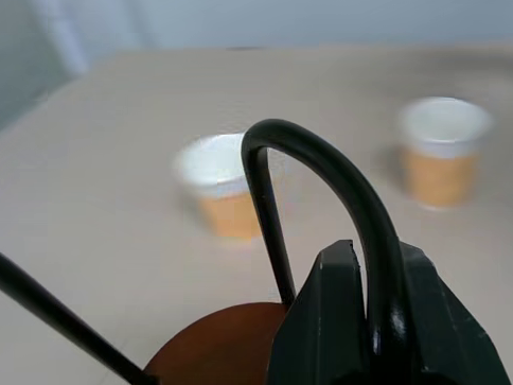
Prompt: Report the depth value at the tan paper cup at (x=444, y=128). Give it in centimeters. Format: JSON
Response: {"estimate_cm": 36.2}

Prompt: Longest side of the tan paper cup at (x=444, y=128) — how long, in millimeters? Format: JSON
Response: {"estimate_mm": 100}

